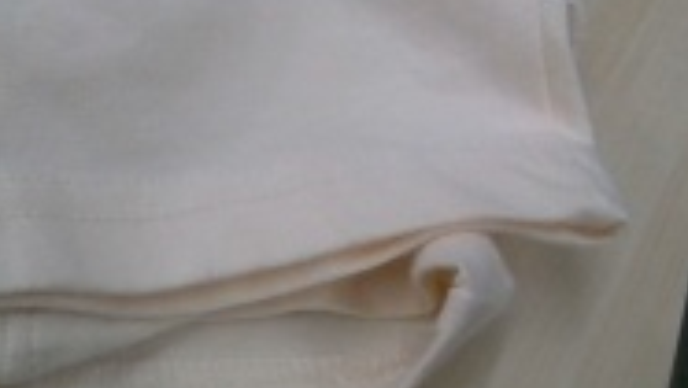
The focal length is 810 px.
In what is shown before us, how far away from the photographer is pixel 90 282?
12.2 centimetres

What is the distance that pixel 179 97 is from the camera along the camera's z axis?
0.141 metres

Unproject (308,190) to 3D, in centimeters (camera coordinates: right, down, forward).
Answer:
(-0.6, -0.1, 13.6)

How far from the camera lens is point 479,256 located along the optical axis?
127 millimetres

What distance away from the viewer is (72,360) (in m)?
0.124

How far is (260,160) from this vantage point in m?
0.140

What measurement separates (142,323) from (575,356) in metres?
0.078

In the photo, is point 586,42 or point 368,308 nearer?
point 368,308

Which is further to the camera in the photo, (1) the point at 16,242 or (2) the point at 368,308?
(2) the point at 368,308

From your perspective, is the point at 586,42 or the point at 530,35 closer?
the point at 530,35

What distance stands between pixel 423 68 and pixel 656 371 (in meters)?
0.069

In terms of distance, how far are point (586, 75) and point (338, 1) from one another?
0.204 feet

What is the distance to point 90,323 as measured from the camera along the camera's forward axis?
125 millimetres

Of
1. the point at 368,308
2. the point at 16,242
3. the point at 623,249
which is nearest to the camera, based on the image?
the point at 16,242

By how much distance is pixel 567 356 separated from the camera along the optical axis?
0.150m

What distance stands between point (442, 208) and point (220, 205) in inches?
1.43

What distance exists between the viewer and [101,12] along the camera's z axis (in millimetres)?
138

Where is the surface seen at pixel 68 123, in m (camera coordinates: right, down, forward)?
(-0.046, -0.012, 0.130)

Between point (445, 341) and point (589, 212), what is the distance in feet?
0.106

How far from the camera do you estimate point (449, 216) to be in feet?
0.425

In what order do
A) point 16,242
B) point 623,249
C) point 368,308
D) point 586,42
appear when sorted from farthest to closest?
point 586,42 → point 623,249 → point 368,308 → point 16,242

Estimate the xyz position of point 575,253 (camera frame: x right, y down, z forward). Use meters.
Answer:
(0.043, 0.012, 0.161)

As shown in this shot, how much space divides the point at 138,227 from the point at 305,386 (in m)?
0.039
